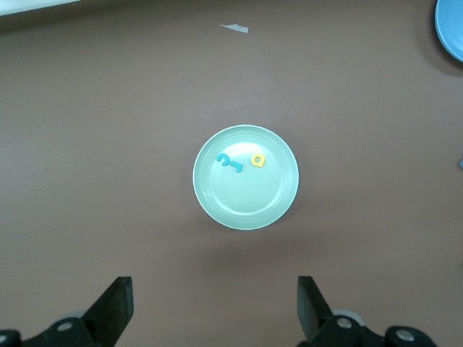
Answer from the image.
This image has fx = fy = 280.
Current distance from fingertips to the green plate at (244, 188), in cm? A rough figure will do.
38 centimeters
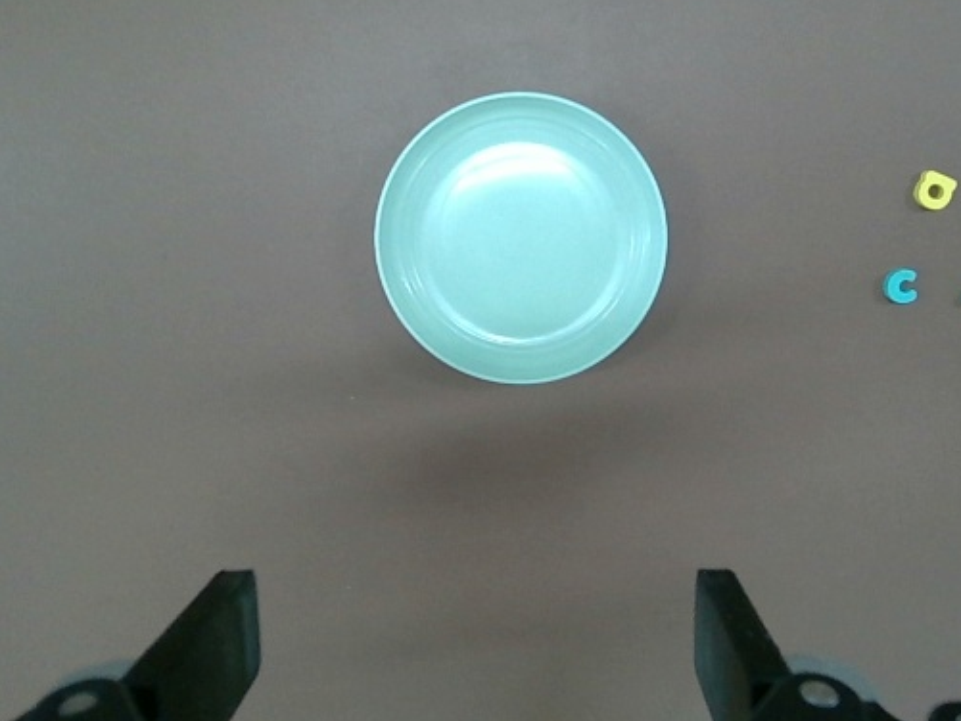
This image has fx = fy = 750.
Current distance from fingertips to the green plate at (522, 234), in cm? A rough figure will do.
37 centimeters
